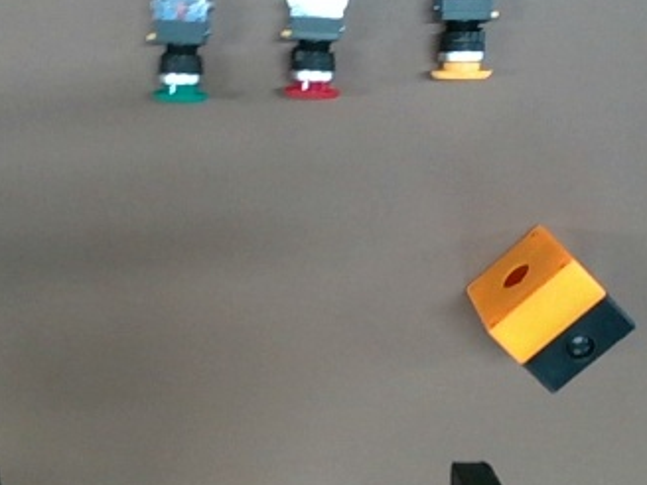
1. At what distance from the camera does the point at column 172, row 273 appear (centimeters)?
56.8 centimeters
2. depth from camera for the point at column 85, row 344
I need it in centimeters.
58.5 centimeters
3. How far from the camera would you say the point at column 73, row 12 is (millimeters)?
503 millimeters
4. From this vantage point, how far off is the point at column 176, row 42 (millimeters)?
489 millimeters
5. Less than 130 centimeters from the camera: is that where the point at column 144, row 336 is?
yes
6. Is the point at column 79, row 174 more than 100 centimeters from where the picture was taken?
no
